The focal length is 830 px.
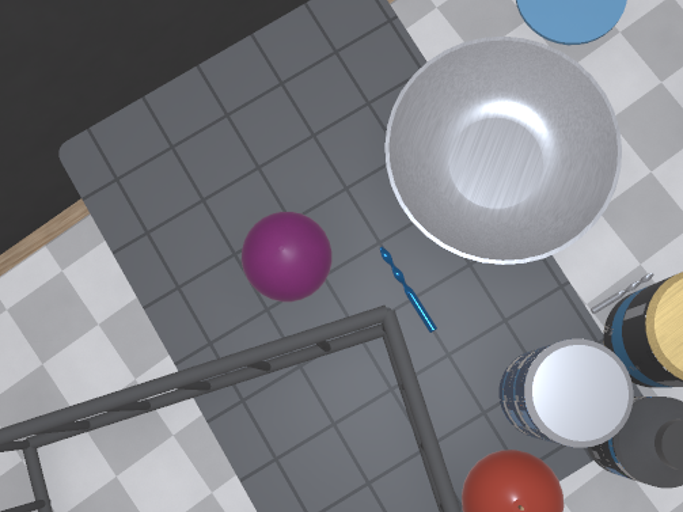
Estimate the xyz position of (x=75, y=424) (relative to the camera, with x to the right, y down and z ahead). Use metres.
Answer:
(-0.190, 0.120, 0.589)

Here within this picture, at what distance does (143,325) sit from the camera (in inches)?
25.23

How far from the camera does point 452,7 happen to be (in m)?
0.673

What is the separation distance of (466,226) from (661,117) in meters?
0.179

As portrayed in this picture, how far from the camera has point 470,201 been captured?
640mm

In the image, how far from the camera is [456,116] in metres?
0.651

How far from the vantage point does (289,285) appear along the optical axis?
584 millimetres

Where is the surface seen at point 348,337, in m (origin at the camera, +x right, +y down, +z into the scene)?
(0.005, 0.061, 0.620)

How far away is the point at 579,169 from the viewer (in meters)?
0.629

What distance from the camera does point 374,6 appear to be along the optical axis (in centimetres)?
67.6

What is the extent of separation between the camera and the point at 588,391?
1.627 ft

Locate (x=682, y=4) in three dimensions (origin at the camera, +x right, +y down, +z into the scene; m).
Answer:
(0.273, -0.201, 0.664)

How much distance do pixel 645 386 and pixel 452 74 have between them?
0.275 m

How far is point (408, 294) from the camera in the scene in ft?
2.065
